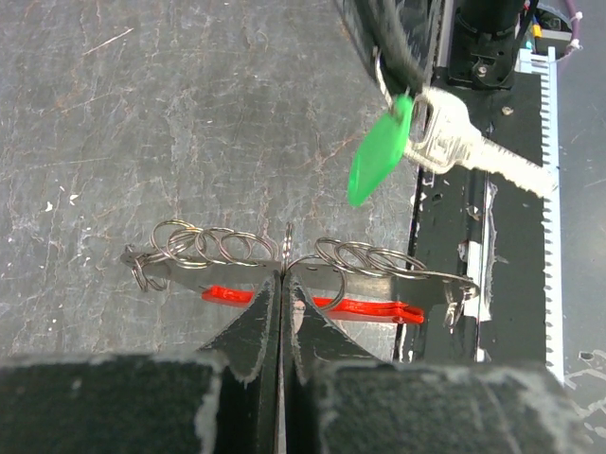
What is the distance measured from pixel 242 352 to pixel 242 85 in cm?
42.6

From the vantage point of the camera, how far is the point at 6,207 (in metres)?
0.40

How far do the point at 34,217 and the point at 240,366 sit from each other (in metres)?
0.41

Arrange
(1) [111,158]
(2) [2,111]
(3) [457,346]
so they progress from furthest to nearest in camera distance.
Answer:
(2) [2,111]
(1) [111,158]
(3) [457,346]

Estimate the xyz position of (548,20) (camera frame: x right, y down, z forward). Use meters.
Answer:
(0.293, -0.247, 0.496)

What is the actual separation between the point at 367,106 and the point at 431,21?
33.5 centimetres

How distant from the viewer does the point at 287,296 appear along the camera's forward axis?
0.12 meters

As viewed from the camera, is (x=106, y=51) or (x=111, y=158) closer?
(x=111, y=158)

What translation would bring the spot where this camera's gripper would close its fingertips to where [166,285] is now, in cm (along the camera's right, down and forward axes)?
(-11.3, 3.2, 20.6)

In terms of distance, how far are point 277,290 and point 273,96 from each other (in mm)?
366

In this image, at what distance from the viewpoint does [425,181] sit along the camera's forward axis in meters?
0.40

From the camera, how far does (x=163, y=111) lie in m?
0.45

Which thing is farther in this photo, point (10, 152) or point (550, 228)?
point (10, 152)

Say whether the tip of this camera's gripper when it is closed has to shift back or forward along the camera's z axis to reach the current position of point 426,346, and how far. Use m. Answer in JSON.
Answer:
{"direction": "forward", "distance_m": 0.188}

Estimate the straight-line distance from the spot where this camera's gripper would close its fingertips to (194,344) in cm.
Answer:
22.3

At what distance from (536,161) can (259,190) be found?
10.79 inches

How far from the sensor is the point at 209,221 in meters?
0.39

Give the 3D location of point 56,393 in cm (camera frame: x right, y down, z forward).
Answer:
(-1.9, 1.3, 3.1)

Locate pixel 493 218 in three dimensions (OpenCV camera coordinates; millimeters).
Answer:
(176, -8, 385)

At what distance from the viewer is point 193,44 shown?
19.18 inches

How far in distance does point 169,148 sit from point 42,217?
141 mm

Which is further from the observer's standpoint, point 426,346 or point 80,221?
point 80,221

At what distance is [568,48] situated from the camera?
47.4 cm

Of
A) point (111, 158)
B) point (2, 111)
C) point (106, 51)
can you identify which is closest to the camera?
point (111, 158)

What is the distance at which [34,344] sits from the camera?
0.34 meters

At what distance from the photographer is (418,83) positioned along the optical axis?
11.3cm

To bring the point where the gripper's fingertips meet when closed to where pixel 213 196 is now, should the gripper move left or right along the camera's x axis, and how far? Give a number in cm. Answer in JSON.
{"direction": "left", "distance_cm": 8.1}
